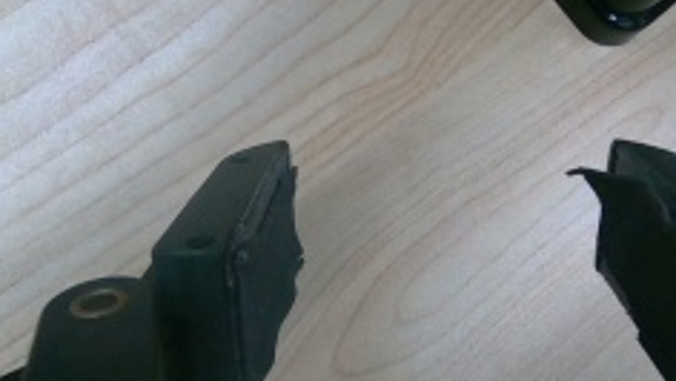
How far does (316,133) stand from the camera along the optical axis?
177mm

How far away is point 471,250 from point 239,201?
0.101 m

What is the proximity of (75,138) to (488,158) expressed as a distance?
11.3 centimetres

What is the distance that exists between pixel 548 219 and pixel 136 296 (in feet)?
0.431

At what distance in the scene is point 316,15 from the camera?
0.181 m

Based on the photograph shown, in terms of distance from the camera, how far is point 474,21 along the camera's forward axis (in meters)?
0.183

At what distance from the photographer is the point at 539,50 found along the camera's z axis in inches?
7.21

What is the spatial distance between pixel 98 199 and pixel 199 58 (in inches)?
1.83

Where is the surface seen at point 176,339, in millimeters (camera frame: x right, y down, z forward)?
(-20, 19, 80)

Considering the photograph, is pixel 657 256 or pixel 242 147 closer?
pixel 657 256

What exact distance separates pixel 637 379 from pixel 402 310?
7.3 centimetres

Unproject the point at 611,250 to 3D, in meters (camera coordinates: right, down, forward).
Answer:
(0.047, 0.010, 0.103)

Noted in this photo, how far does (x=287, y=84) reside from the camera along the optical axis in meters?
0.178

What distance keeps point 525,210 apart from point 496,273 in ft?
0.067

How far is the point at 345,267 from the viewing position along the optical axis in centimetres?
17.3

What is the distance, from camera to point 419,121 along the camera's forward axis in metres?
0.179

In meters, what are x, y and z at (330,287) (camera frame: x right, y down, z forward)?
(-0.001, 0.027, 0.172)

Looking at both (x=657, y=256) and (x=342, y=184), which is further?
(x=342, y=184)

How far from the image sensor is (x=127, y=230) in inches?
6.76

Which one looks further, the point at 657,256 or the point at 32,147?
the point at 32,147

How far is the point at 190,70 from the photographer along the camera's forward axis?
6.98 inches
